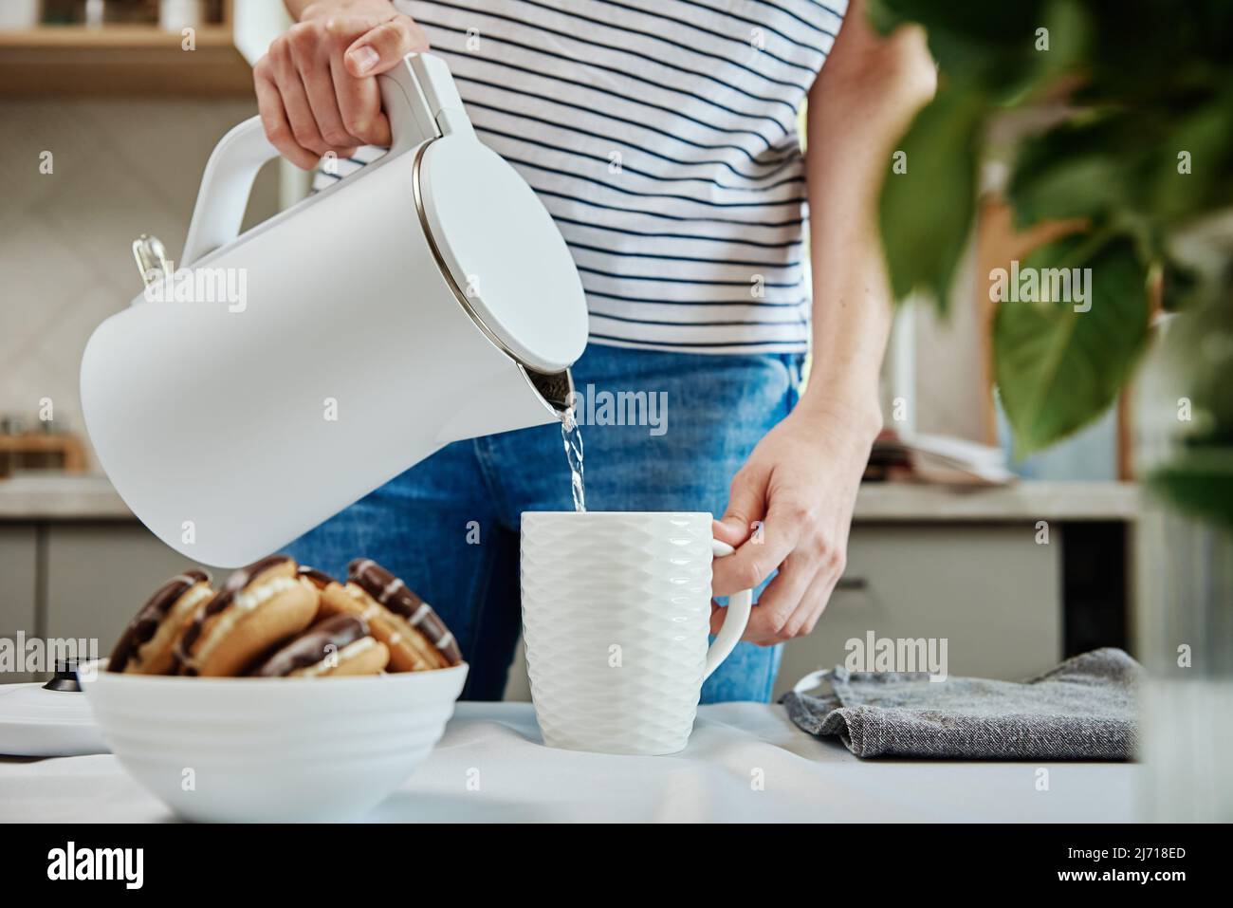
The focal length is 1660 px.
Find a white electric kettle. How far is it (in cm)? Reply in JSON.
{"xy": [333, 332], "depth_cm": 77.2}
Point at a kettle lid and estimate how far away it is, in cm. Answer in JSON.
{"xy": [502, 250], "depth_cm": 79.7}
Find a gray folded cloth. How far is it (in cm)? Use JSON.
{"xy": [981, 713], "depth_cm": 77.8}
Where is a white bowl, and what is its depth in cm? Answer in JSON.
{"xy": [270, 738], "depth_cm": 59.1}
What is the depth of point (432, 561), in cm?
103.6
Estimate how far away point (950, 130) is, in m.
0.480
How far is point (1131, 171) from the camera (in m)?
0.489
